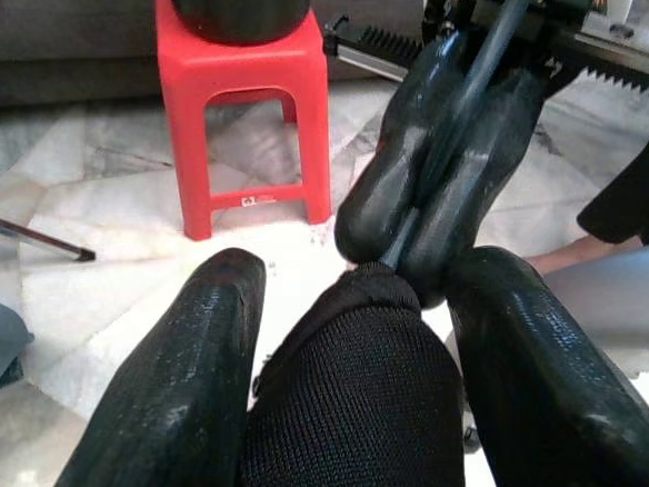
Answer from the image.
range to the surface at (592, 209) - 0.886 meters
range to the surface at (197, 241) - 0.933 meters
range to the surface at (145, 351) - 0.064 meters
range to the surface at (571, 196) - 1.134 meters
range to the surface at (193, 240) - 0.933 meters
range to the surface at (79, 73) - 0.934 meters
